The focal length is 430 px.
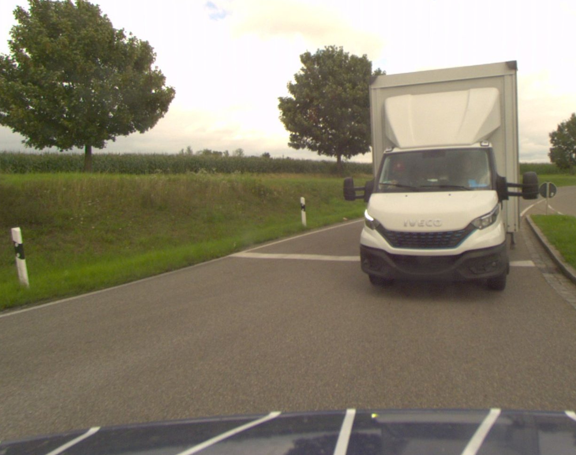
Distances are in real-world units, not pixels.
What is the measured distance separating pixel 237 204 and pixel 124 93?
1081 cm

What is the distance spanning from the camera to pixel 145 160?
35.6 metres

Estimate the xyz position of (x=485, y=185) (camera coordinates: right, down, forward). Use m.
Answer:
(3.53, -0.74, 7.10)

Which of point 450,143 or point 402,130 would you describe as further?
point 402,130

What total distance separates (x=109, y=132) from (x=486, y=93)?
21.2 m

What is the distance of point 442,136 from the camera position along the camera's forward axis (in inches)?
273

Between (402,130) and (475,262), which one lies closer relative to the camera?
(475,262)

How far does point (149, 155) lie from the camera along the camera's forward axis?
37748 mm

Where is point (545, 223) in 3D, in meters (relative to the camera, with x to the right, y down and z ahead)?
(8.08, -0.10, 12.30)

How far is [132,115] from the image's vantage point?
23714mm

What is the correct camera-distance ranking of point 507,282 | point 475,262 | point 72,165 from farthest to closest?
point 72,165
point 507,282
point 475,262

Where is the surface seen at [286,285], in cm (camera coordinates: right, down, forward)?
(4, 97, 738)

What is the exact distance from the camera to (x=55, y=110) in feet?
69.7

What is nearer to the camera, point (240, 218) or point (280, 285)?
point (280, 285)

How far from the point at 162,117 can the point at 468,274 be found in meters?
20.9

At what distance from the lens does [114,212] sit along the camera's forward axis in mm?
13045

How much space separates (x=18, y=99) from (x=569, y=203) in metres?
28.0

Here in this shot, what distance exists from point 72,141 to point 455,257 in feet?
69.5

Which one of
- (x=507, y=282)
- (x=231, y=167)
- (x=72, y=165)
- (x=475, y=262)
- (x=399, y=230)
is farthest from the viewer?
(x=231, y=167)

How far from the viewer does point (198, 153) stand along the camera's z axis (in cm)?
4227

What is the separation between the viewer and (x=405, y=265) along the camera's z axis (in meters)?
5.94

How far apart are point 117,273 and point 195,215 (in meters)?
6.31

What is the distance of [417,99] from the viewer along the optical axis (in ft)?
25.0
